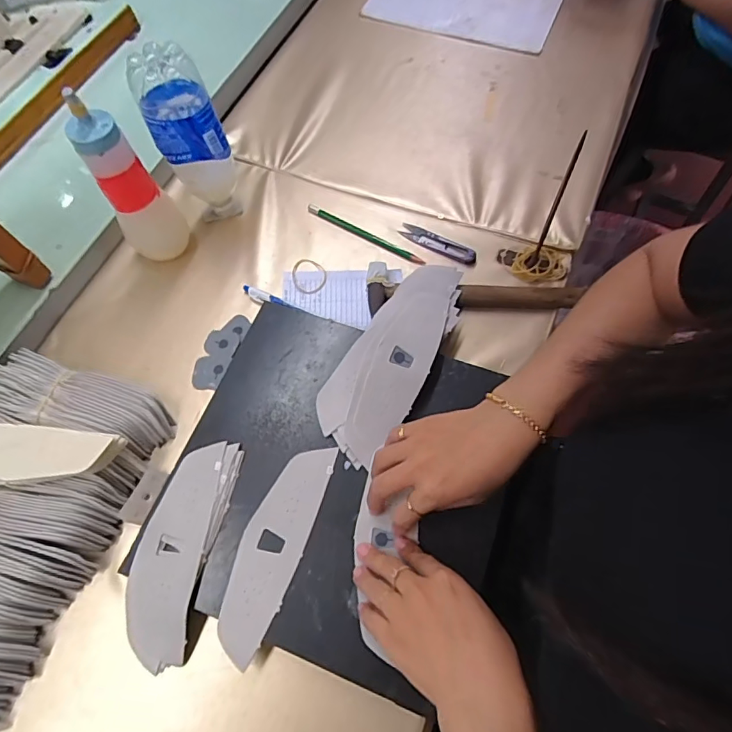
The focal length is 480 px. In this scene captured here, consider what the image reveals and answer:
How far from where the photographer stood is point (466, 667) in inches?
11.60

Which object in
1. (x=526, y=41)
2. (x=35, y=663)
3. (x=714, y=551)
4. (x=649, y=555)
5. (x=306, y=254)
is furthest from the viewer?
(x=526, y=41)

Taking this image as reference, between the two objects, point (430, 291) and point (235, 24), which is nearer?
point (430, 291)

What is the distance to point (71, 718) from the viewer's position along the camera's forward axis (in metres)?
0.403

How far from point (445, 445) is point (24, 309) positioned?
499 mm

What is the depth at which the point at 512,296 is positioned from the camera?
0.539 metres

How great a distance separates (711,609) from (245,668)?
13.54 inches

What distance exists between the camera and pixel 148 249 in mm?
575

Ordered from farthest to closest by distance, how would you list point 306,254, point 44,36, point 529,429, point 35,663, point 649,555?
point 44,36
point 306,254
point 35,663
point 529,429
point 649,555

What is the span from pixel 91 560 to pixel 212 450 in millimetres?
147

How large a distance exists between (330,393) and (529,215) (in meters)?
0.334

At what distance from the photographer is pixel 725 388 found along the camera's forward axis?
211mm

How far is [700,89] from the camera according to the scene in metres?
0.838

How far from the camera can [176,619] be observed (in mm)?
408

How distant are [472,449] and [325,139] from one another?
518 mm

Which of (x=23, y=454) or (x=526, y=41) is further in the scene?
(x=526, y=41)

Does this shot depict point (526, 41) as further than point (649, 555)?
Yes

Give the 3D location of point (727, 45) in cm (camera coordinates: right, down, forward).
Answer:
(57.4, -50.9, 76.5)

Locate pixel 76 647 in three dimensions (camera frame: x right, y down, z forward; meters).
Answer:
(-0.256, 0.249, 0.426)

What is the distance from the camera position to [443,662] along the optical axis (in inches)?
11.79

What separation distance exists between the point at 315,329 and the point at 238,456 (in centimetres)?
15.4

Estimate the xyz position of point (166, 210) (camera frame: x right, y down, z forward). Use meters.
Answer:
(-0.232, -0.180, 0.558)

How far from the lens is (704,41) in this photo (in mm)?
777
